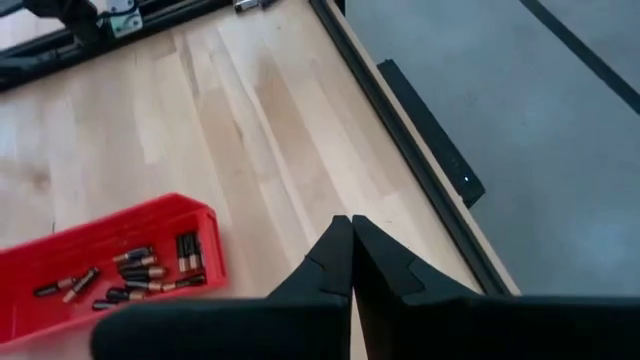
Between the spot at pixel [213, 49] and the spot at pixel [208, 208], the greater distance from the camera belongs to the spot at pixel [213, 49].
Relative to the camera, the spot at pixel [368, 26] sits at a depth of 1.67 m.
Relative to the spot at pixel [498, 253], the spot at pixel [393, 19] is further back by 0.48 m.
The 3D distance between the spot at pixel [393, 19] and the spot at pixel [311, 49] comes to 1.36 m.
